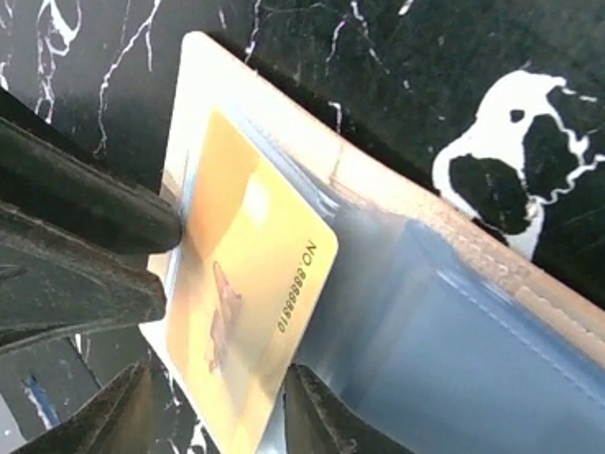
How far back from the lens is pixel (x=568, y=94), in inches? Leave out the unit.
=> 4.2
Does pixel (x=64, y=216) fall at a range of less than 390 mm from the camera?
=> Yes
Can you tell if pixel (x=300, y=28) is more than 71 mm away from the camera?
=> Yes
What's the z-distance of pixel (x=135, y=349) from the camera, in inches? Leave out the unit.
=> 9.2
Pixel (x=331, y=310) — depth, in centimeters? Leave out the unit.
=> 14.0
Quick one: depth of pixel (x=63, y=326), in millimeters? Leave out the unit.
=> 156
